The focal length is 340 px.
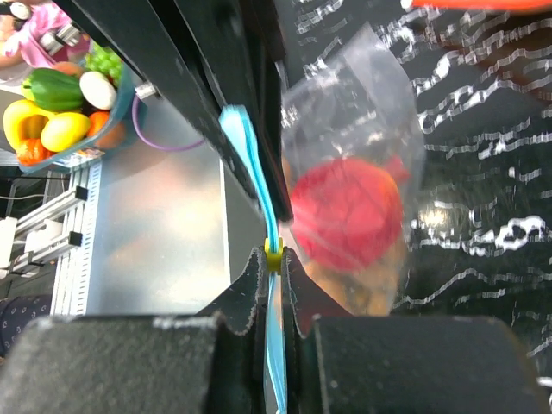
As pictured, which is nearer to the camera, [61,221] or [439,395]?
[439,395]

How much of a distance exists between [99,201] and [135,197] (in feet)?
0.41

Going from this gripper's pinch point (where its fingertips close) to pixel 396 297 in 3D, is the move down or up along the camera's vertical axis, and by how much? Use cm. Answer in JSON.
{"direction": "down", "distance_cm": 7.4}

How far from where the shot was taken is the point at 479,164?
35.7cm

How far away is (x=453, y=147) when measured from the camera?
1.232 ft

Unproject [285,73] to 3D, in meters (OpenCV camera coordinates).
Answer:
(0.010, -0.221, 0.544)

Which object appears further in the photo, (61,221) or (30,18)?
(30,18)

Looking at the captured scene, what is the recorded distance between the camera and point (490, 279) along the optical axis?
1.056 ft

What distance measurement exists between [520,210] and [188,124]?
0.53m

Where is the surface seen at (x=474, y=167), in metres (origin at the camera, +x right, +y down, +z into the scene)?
(0.209, -0.046, 0.358)

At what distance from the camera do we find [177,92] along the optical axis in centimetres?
11.7

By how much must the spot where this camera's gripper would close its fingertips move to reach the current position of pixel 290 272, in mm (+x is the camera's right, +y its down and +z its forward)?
(5, 1, -39)

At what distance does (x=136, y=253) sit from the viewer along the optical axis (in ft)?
1.97

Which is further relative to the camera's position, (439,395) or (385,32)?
(385,32)

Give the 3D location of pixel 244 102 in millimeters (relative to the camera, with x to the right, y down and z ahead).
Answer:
(-12, -39, 121)

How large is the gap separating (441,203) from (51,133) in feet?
2.29

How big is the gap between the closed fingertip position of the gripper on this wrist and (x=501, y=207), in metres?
0.29

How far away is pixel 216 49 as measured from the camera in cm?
11.1

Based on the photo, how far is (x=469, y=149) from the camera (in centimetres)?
36.6

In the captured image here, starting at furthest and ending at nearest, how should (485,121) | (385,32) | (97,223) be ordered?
1. (97,223)
2. (385,32)
3. (485,121)

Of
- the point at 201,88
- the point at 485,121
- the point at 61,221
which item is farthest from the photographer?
the point at 61,221

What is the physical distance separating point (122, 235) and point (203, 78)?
59.4 cm

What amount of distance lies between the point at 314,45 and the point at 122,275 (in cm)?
51.1

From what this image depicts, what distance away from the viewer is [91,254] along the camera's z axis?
67.1 centimetres

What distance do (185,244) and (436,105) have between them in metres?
0.41

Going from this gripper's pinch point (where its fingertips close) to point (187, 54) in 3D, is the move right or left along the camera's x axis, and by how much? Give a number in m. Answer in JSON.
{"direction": "left", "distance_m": 0.029}

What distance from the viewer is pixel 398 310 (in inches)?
14.02
